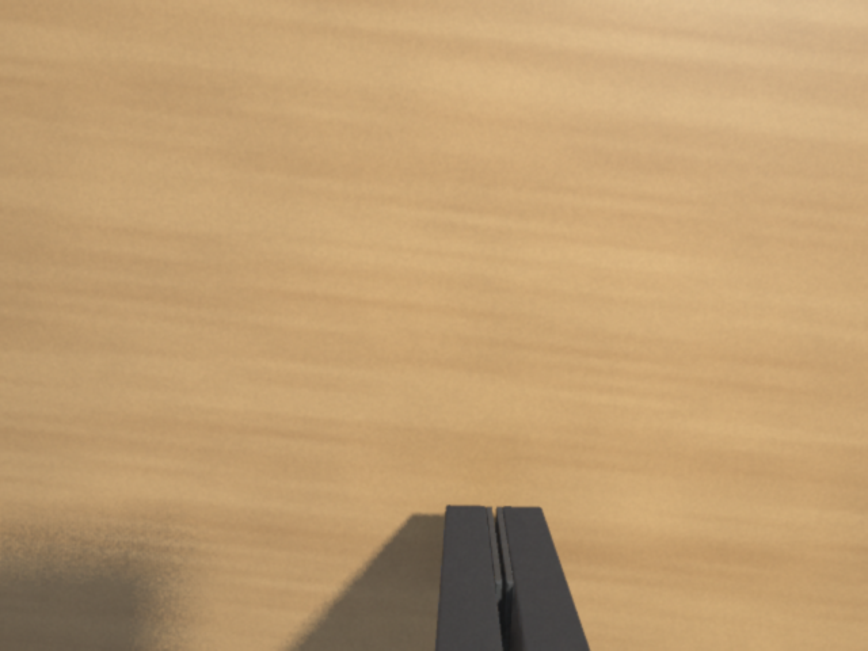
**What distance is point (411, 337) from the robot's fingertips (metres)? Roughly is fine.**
0.04

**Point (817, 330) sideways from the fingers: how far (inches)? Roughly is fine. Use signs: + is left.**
-2

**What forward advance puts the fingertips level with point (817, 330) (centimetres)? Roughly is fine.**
1

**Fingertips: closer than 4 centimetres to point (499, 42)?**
No.

